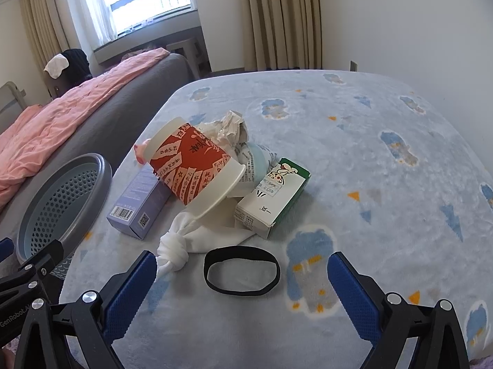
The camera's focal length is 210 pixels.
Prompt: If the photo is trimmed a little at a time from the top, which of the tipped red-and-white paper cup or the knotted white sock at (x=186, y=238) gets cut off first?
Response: the tipped red-and-white paper cup

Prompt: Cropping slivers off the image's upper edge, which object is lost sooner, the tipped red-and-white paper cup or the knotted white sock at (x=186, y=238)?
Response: the tipped red-and-white paper cup

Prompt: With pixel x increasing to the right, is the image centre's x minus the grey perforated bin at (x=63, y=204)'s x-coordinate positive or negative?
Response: positive

